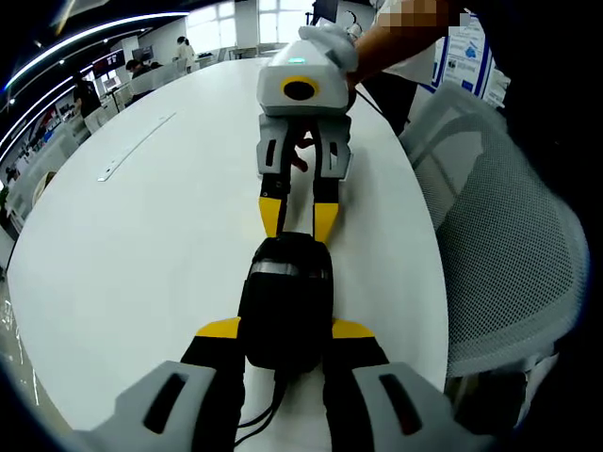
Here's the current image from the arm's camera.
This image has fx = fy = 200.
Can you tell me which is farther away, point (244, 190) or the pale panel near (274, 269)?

point (244, 190)

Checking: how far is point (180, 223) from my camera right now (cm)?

20.6 centimeters

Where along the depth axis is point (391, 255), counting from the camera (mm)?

193 millimeters

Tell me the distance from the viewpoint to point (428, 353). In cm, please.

13.0 centimeters

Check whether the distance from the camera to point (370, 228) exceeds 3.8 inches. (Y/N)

Y

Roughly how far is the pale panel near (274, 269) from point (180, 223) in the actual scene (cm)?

16.7 centimeters

